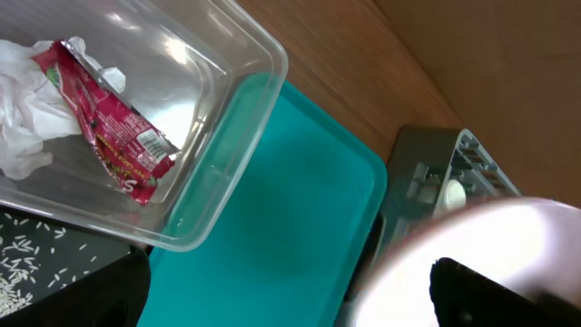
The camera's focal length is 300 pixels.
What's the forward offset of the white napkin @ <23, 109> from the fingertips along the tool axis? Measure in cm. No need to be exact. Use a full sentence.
Looking down the gripper's axis, the fingertips are behind the white napkin @ <23, 109> by 13 cm.
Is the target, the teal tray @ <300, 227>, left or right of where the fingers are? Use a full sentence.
To bring the tool in line with the teal tray @ <300, 227>, nudge it right.
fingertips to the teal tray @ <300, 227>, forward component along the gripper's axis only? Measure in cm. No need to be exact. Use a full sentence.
The approach-axis offset between the TCP and the teal tray @ <300, 227> is 26 cm.
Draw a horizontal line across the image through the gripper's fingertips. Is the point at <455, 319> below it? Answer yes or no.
Yes.
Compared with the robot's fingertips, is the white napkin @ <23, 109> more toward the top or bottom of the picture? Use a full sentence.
The white napkin @ <23, 109> is nearer the top of the picture than the robot's fingertips.
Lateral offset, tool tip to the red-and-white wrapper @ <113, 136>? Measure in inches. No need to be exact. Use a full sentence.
The lateral shift required before the jaws line up with the red-and-white wrapper @ <113, 136> is 6 in left.
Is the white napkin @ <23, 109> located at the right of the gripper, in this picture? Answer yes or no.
No
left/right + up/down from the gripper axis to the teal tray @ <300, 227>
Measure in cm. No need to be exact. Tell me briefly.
The gripper should go 1 cm right and 19 cm down.
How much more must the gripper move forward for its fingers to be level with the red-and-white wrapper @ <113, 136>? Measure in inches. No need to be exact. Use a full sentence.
The fingertips would come level with the red-and-white wrapper @ <113, 136> after a forward move of 6 in.
